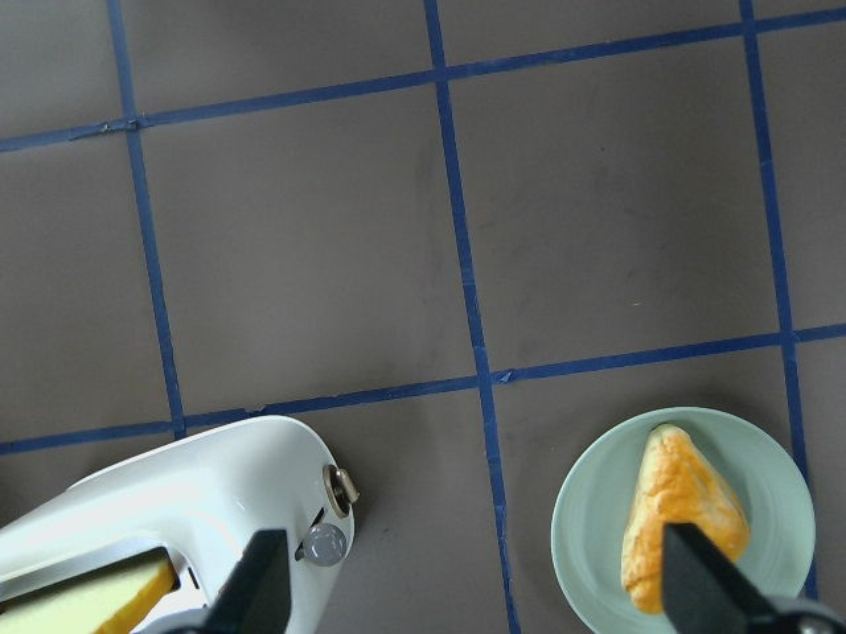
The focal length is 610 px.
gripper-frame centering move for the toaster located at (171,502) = Left by 0.150 metres, then down by 0.057 metres
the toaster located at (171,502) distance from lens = 0.328 metres
